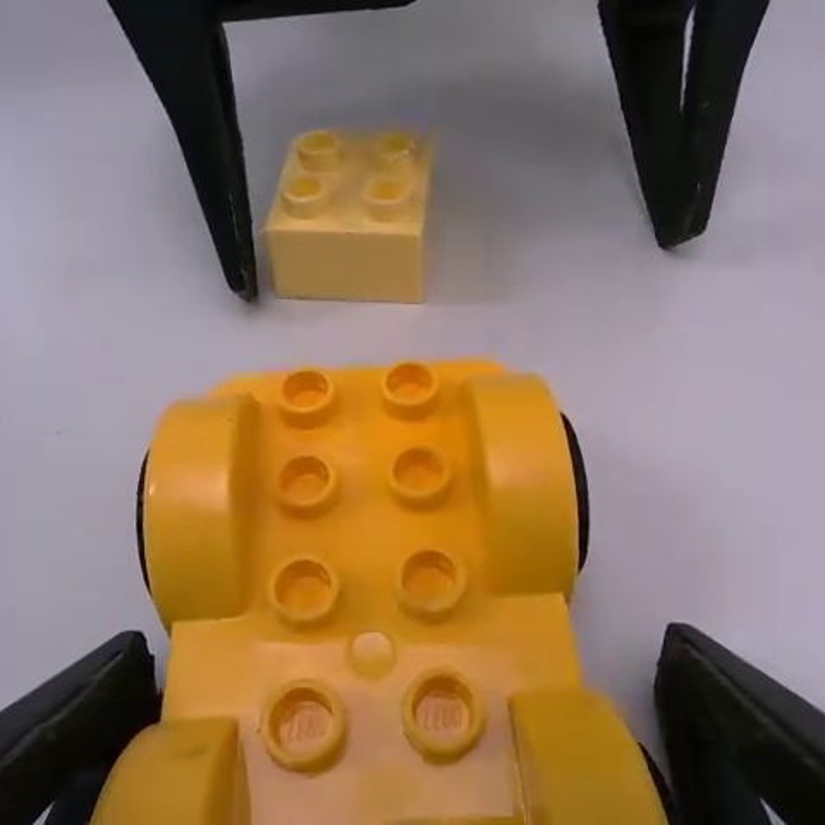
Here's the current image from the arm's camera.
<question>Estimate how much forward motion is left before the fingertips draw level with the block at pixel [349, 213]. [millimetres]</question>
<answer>73</answer>
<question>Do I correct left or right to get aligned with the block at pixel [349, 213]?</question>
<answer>left</answer>
